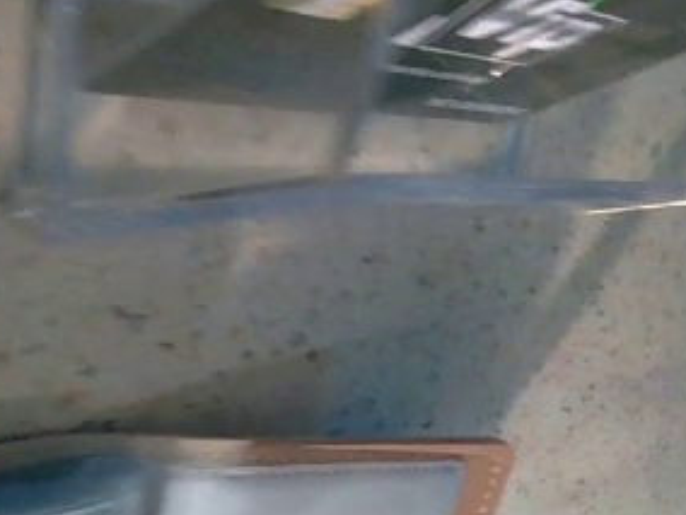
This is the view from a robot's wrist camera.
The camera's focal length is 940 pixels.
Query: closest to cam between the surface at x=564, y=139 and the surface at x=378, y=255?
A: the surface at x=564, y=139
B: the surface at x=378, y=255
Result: B
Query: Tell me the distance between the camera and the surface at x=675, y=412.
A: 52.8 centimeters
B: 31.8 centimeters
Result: B
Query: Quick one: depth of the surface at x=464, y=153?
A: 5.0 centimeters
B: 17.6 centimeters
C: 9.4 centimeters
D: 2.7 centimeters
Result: B
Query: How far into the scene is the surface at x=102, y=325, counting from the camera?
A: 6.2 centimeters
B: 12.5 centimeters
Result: B
